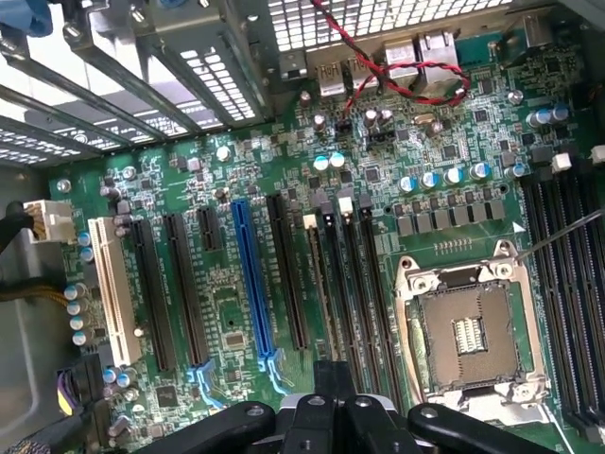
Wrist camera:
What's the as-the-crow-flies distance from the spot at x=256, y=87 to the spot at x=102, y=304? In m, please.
0.159 m

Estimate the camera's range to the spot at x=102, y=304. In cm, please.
22.5 cm

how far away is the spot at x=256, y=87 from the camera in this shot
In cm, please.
16.9 cm

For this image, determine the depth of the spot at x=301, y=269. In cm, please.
21.9 cm

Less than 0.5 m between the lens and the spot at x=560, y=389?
Yes

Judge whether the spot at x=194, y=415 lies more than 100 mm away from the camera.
Yes

